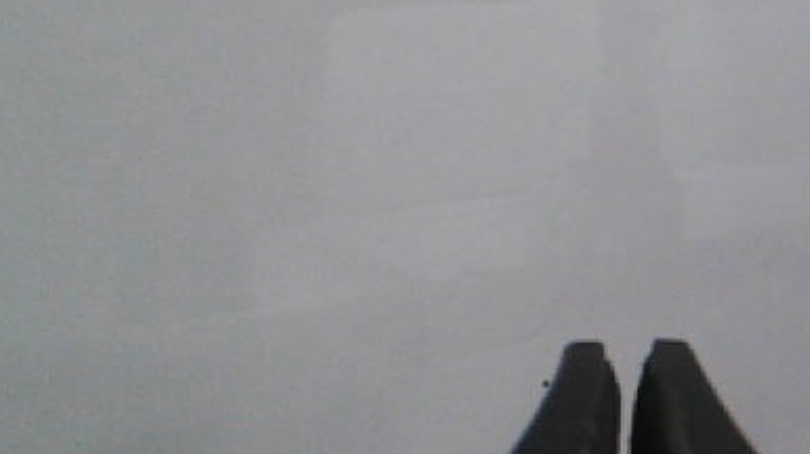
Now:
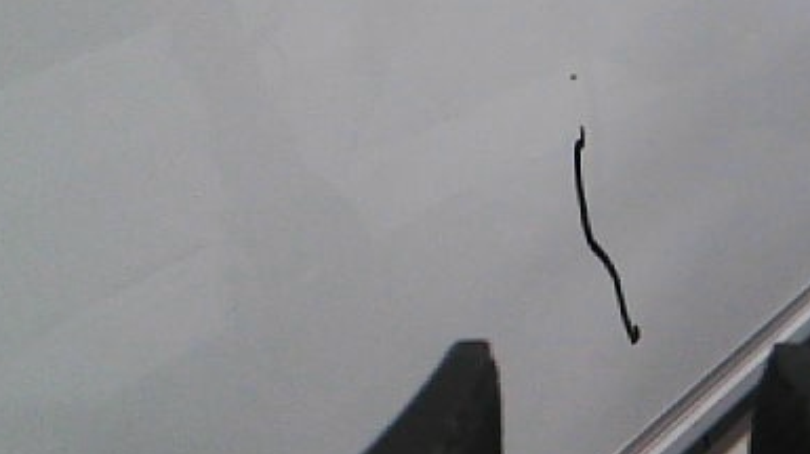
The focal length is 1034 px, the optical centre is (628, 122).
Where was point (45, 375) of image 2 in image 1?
[641, 105]
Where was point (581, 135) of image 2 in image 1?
out of view
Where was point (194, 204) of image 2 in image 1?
[780, 27]
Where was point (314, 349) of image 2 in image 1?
[794, 190]
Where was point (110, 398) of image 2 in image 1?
[665, 147]
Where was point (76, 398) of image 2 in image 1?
[648, 134]
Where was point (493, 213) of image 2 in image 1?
out of view
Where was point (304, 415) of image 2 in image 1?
[763, 240]
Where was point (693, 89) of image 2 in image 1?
out of view
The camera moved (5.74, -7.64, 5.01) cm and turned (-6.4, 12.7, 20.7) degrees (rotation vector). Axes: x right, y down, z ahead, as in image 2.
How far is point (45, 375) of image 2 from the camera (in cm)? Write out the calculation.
Same point in image 1: (641, 105)
Lens distortion: small
With the camera's turn undone = (641, 105) rotated by (6.4, -12.7, -20.7) degrees = (384, 28)
Disparity in y = 28 − 375 = -347 px
Pixels from centre = 28 − 122 = -94 px
Depth = (focal length × move down − pixels from centre × move ahead) / disparity = (1034 × (-7.64) − (-94) × 5.01) / (-347) = (-7899.76 − (-470.94)) / (-347) = -7428.82 / (-347) = 21.4 cm
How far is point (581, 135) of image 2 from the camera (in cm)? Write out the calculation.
Same point in image 1: out of view, so can't triangulate
Depth ≈ 29.9 cm
